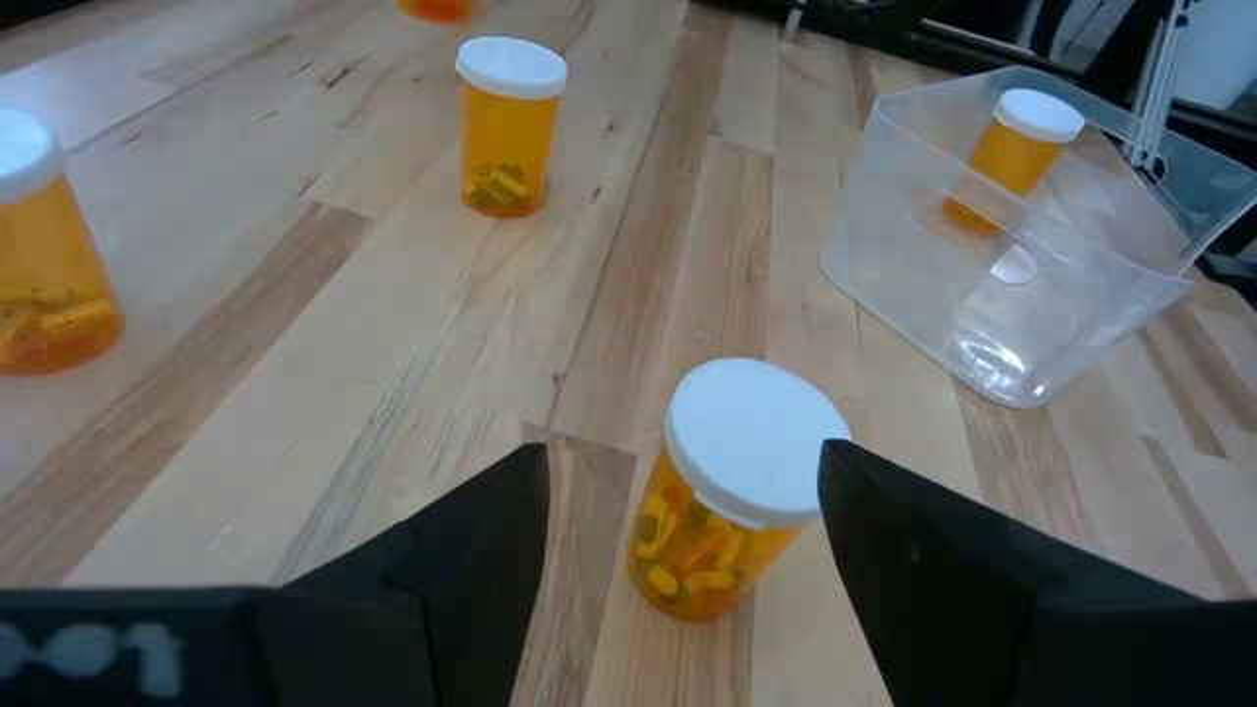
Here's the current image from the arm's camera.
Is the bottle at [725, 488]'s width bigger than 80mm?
no
